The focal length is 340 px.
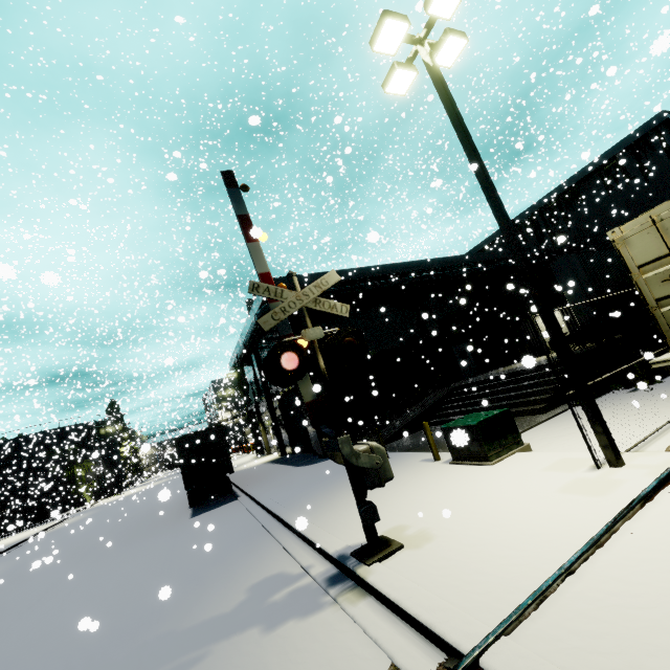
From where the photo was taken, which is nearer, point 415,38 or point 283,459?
point 415,38

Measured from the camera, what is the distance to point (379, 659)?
367cm

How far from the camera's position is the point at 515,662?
9.11 ft

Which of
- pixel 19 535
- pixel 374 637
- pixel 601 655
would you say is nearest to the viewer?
pixel 601 655

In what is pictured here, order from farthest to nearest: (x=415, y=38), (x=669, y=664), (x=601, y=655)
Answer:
(x=415, y=38)
(x=601, y=655)
(x=669, y=664)

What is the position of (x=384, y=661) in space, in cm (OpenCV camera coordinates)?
(54, 352, 362)

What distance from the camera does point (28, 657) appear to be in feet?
21.3

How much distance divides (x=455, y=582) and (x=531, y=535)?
4.41 ft

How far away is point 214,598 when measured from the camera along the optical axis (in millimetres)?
6461

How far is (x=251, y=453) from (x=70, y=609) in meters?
36.0

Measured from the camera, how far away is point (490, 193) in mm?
6871

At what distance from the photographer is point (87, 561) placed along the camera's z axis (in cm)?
1320

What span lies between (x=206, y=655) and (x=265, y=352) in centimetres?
2274

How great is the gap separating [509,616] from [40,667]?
26.6 feet

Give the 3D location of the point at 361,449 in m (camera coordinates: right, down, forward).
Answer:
(0.45, 1.95, 5.70)

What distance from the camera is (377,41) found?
7.36 metres

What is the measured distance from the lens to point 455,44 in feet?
26.3

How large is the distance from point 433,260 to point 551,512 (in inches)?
876

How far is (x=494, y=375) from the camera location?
1761 centimetres

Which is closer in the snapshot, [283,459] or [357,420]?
[357,420]

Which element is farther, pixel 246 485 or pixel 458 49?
pixel 246 485

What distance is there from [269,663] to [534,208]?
1602 inches

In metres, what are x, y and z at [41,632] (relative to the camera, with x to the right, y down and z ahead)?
(-6.61, 6.70, 7.54)
